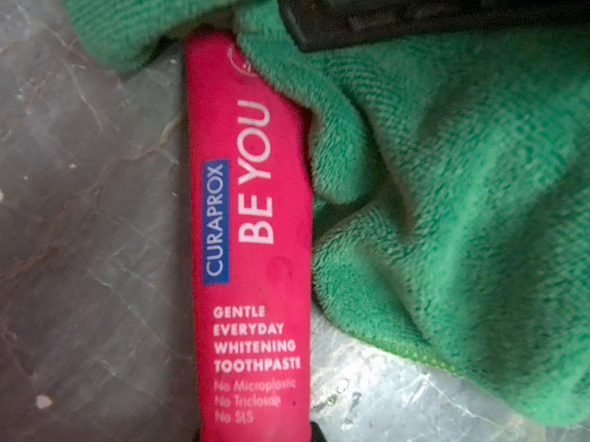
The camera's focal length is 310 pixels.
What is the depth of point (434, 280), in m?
0.08
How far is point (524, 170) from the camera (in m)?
0.07
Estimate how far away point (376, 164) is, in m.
0.09
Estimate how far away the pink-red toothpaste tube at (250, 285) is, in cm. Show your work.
Real size: about 3.1 cm
Endpoints: (193, 287), (310, 284)
Size in the image = sqrt((310 - 193)^2 + (287 - 284)^2) = 117 px
Distance from the camera = focal length * real size / size in the image = 310 * 3.1 / 117 = 8.2 cm
